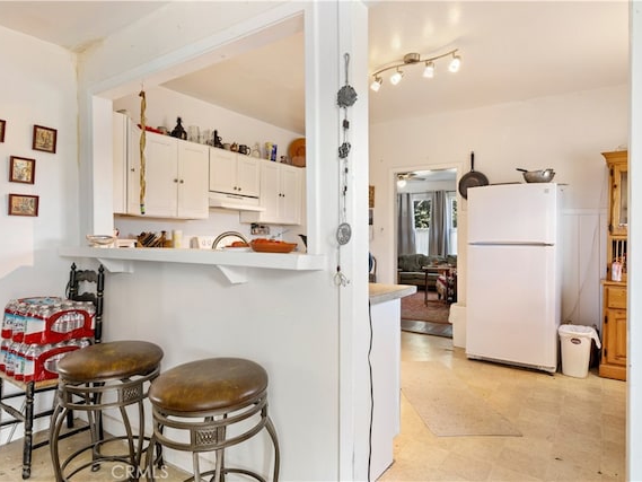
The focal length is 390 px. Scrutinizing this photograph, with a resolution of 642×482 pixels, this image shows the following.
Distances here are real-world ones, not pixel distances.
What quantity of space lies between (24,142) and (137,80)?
2.82 ft

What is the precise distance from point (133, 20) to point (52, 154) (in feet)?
3.34

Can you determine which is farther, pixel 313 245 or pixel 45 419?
pixel 45 419

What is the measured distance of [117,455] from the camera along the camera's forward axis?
2.16m

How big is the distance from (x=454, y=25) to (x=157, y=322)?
2520 mm

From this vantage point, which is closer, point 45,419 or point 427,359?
point 45,419

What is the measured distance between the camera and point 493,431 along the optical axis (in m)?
2.42

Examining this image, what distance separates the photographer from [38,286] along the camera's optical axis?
8.05ft

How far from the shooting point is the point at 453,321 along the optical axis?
432cm

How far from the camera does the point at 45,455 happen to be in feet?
7.04

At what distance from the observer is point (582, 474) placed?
6.56ft

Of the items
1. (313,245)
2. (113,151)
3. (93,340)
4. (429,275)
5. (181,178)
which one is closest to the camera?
(313,245)

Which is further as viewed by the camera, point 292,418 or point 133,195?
point 133,195

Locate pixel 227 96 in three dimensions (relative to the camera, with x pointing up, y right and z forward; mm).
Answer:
(1385, -900, 3705)

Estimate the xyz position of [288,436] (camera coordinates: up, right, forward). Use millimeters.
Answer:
(-847, -143, 1684)

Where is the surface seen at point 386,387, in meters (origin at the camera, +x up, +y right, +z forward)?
(-0.75, 0.33, 2.00)

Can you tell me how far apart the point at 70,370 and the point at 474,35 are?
297 cm

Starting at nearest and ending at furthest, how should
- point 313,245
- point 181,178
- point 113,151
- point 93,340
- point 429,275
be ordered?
point 313,245 → point 93,340 → point 113,151 → point 181,178 → point 429,275

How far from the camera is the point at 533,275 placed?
11.5 feet

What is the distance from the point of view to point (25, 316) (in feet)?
6.86

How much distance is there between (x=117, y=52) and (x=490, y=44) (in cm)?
244

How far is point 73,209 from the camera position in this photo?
260 cm

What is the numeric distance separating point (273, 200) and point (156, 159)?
1.55 metres
